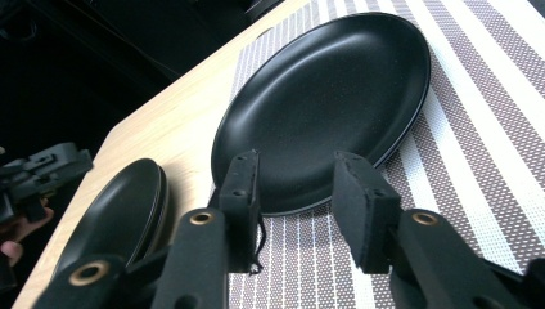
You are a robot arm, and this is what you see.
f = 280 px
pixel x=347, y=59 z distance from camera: 269 millimeters
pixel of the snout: no snout visible
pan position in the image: x=328, y=102
